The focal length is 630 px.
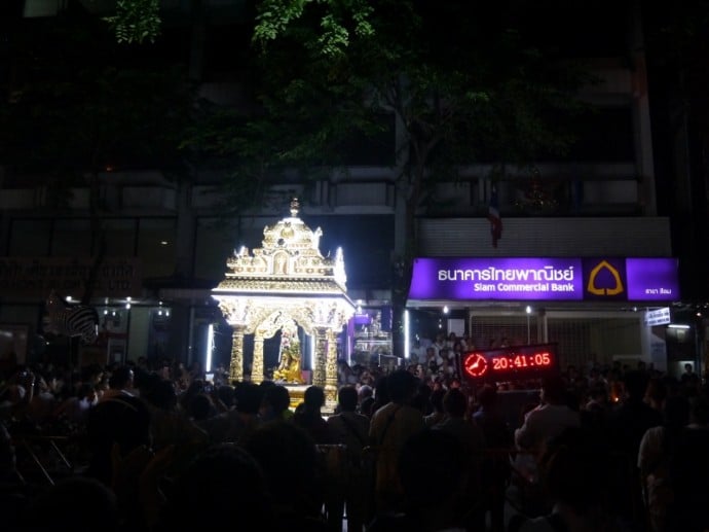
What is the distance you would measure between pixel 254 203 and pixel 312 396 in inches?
566

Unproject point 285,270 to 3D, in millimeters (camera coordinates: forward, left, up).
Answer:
(12258, 1346, -80)

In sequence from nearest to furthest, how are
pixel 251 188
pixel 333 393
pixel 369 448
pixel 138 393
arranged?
pixel 369 448 → pixel 138 393 → pixel 333 393 → pixel 251 188

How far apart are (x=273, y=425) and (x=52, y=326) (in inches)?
640

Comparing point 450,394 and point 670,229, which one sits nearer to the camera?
point 450,394

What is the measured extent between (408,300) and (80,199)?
503 inches

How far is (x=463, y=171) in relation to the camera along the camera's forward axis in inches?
848

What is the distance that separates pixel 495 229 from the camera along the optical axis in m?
19.5

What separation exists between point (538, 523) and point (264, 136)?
16874 mm

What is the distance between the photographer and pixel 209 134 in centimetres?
1897

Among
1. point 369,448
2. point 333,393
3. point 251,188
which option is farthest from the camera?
point 251,188

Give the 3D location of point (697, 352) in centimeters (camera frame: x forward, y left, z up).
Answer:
(1980, -1074, -271)

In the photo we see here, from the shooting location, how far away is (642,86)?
21.4 metres

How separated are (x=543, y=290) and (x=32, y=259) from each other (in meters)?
16.8

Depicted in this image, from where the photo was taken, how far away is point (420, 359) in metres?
19.6

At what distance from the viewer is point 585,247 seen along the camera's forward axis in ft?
67.1

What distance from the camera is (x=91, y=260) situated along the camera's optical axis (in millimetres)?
21203

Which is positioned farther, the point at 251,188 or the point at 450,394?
the point at 251,188

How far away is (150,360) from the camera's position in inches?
773

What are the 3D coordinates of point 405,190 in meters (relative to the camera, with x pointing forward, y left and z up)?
(20.38, -1.64, 2.42)

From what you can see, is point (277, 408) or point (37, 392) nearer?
point (277, 408)

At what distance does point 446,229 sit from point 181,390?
10.6m

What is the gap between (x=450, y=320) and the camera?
69.1ft
